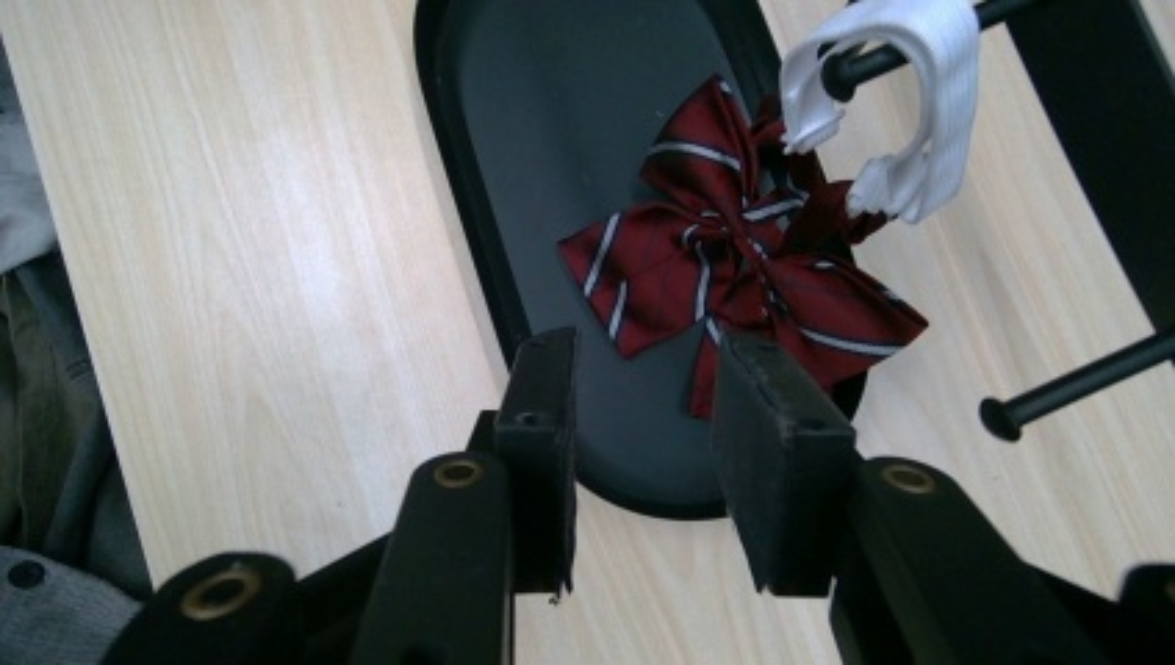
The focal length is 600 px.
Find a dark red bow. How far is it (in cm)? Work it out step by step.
Pixel: (708, 256)
Endpoints: (643, 168), (839, 379)
Size in the image = √((839 − 643)² + (379 − 168)²) = 288 px
Real size ≈ 12.3 cm
Depth = focal length × real size / size in the image = 600 × 12.3 / 288 = 25.6 cm
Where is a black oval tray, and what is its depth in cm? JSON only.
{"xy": [555, 76], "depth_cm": 29.6}
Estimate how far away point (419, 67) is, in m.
0.283
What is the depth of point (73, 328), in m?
0.370
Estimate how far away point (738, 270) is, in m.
0.259
